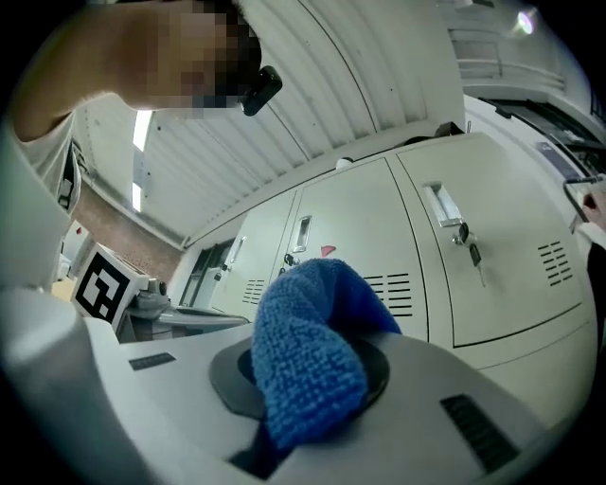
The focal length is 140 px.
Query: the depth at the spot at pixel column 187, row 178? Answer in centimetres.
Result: 172 cm
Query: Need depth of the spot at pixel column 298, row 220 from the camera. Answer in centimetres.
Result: 37 cm
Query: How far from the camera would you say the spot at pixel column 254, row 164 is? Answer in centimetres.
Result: 149 cm
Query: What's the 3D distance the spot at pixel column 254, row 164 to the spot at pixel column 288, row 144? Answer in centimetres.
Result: 49 cm
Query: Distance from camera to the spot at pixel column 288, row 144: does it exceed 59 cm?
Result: yes
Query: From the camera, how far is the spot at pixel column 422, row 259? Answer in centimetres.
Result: 17 cm
